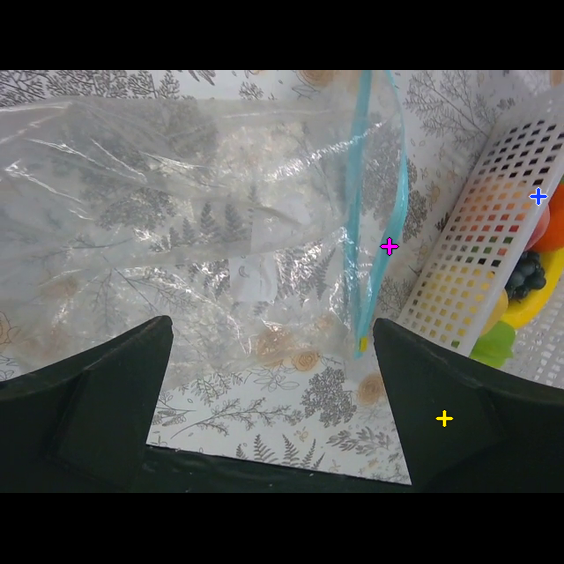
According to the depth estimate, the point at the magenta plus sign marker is 28.6 centimeters from the camera.
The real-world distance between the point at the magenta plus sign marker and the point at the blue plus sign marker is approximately 11.6 centimeters.
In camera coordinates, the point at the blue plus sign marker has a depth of 26.1 centimeters.
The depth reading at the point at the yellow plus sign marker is 8.8 centimeters.
